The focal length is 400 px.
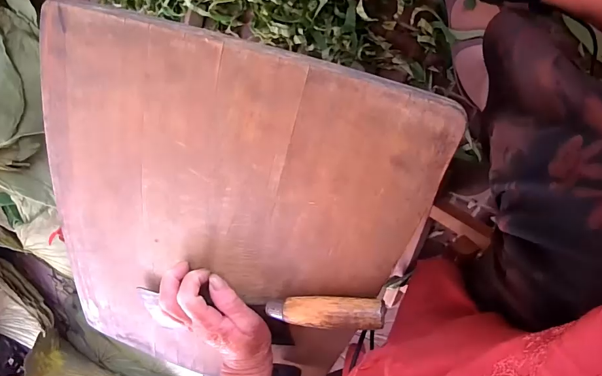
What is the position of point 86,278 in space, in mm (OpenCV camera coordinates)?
(-257, 121, 433)

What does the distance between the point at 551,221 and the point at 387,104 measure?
129 mm

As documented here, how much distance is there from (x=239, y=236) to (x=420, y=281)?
8.34 inches

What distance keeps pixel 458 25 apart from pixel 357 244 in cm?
29.3

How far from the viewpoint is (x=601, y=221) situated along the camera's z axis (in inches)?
5.17

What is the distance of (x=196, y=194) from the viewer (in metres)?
0.32

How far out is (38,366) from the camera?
930 mm

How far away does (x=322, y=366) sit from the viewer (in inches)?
17.48

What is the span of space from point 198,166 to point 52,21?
164mm

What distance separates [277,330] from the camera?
410 mm

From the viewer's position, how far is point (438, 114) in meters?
0.25

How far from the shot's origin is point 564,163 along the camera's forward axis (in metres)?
0.17

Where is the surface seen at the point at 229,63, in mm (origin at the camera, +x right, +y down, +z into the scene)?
(-46, -79, 247)

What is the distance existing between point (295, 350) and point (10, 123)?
587 millimetres

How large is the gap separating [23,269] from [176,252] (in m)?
1.05

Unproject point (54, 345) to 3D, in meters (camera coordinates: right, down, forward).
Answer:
(-0.793, 0.556, 1.073)

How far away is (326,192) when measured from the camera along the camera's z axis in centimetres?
29.5

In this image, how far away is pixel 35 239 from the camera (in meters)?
0.75
